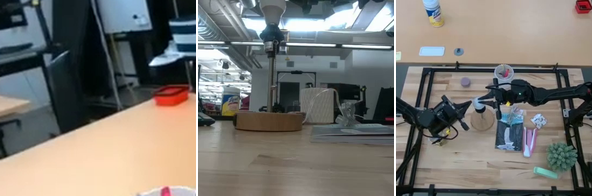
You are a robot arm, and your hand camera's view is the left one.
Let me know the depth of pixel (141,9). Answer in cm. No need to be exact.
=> It's 367 centimeters away.
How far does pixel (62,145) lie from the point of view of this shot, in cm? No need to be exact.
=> Close to 126 centimeters.
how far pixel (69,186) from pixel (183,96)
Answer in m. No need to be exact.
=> Around 0.62 meters.
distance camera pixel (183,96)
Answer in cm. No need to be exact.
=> 138 centimeters or so.
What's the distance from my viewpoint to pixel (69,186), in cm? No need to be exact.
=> The depth is 93 centimeters.
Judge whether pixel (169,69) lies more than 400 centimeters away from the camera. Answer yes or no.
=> No
